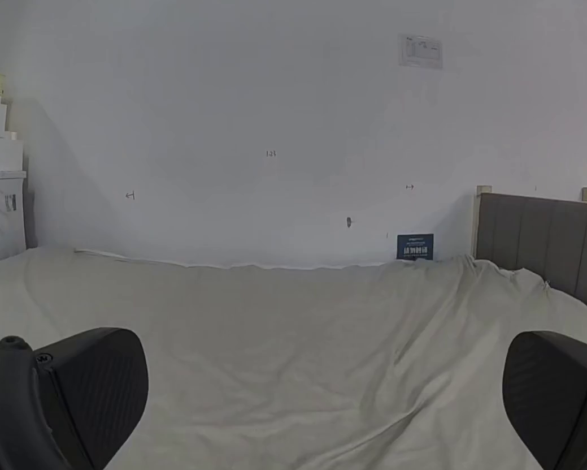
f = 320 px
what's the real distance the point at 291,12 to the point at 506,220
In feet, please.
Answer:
Approximately 4.2 feet
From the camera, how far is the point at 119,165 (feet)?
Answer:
Approximately 4.3 feet
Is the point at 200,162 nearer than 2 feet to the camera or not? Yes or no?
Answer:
No
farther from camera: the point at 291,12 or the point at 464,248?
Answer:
The point at 464,248
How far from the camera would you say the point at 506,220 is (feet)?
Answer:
Approximately 3.4 feet
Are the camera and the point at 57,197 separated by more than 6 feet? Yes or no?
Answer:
No
